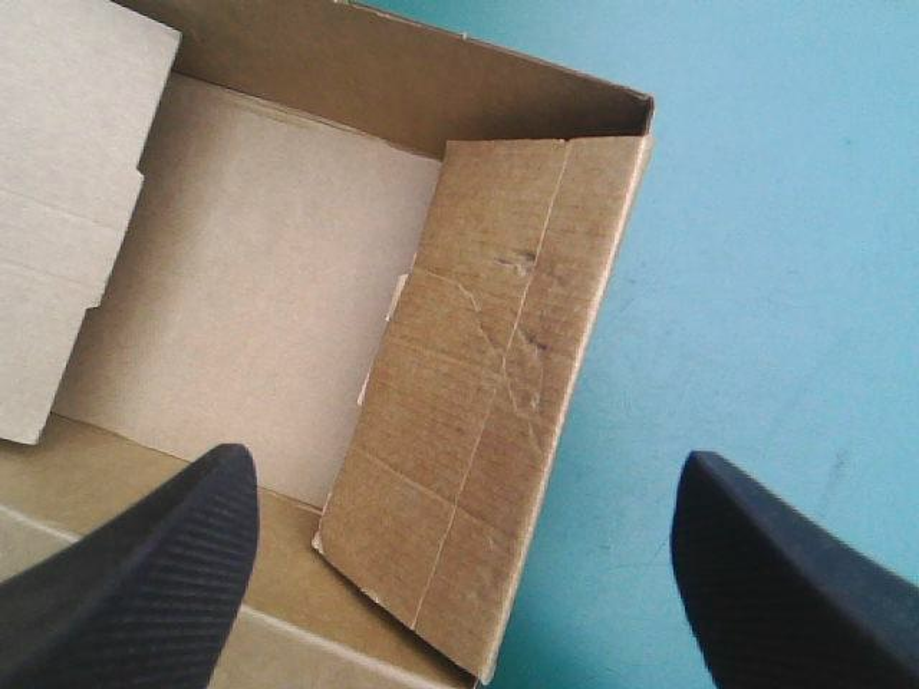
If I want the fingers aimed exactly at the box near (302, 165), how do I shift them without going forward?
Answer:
Centering the claw on the box near (302, 165) means moving it 76 millimetres to the left and 19 millimetres up.
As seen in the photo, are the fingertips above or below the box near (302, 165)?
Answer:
In the photo, the fingertips are below the box near (302, 165).
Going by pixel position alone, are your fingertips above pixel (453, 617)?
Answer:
Yes.
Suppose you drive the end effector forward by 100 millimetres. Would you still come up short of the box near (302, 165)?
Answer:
yes
